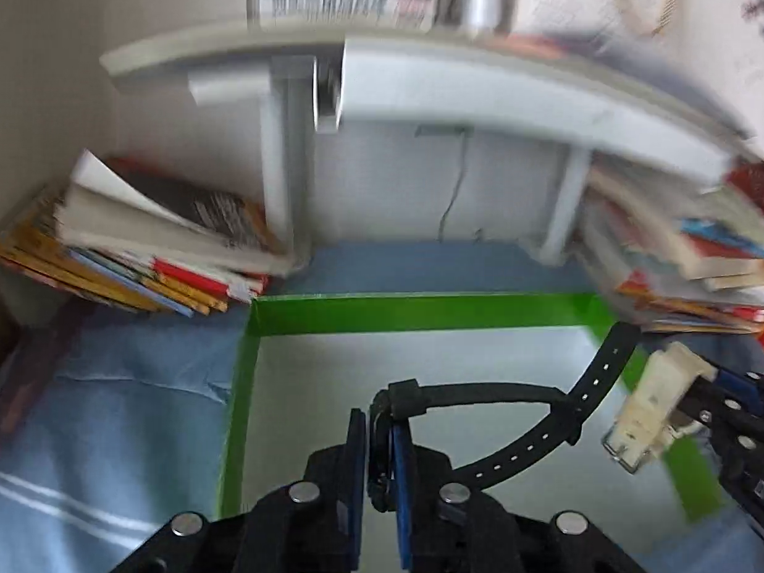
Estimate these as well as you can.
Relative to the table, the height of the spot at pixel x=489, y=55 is 9.1 in.
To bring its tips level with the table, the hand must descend 4.6 in.
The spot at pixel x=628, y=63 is 10.2 in above the table.
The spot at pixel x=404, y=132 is 5.0 in above the table.
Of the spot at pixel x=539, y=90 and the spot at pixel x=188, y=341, the spot at pixel x=188, y=341 is lower.
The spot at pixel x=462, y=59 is 9.0 in above the table.
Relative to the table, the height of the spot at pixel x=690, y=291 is 3.2 in.
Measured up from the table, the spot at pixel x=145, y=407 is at 0.0 in.
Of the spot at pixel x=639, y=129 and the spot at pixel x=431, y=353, the spot at pixel x=639, y=129 is higher.
